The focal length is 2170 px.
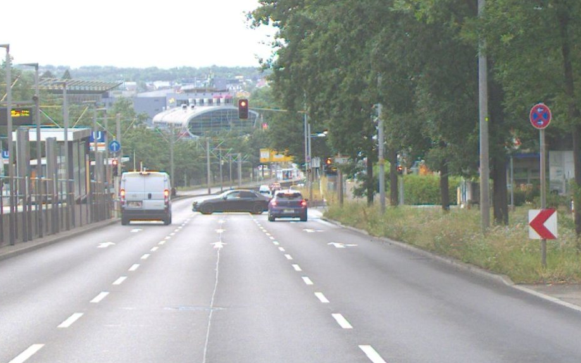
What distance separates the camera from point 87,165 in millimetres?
74388

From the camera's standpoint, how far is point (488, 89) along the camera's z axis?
4958 centimetres

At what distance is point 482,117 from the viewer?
48.9 meters

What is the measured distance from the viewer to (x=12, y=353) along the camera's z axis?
20826mm

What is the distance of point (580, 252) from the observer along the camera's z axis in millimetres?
37776

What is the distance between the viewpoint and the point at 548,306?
2952 centimetres

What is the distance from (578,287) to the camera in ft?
113

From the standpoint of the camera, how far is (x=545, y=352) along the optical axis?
21.3 metres
